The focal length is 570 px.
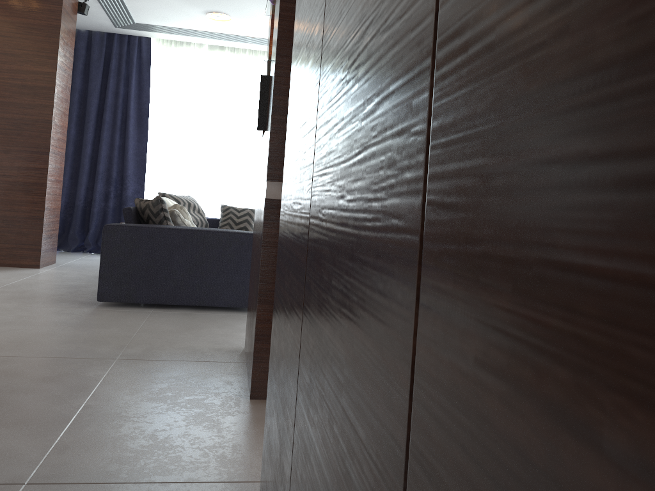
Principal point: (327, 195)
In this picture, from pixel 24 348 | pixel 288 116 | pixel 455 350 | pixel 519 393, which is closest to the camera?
pixel 519 393

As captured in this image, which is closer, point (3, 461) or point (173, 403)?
point (3, 461)

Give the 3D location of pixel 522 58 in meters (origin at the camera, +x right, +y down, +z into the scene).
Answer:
(0.08, -0.06, 0.24)

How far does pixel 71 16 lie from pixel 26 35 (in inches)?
19.0

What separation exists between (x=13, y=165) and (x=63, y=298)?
1876 mm

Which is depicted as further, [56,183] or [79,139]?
[79,139]

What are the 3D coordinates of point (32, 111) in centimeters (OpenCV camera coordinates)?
(-254, -72, 488)

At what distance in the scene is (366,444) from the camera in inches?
17.1

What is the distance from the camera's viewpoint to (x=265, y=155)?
2.14 metres

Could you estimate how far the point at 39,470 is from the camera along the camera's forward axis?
1.36m

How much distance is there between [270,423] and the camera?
3.86ft

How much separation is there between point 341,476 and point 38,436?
1.37 meters

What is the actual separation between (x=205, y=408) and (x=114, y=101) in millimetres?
5456

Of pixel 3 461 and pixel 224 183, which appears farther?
pixel 224 183

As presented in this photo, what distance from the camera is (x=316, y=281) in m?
0.73

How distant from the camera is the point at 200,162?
6.77 m

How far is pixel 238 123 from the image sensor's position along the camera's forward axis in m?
6.83

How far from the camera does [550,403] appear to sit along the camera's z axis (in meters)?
0.20

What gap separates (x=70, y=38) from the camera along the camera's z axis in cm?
522

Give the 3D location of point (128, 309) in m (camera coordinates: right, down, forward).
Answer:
(-1.19, 0.68, 3.39)

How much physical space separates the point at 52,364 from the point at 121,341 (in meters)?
0.44

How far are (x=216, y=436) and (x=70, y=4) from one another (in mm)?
4750

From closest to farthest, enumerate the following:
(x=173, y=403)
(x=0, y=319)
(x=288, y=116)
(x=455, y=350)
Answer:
1. (x=455, y=350)
2. (x=288, y=116)
3. (x=173, y=403)
4. (x=0, y=319)
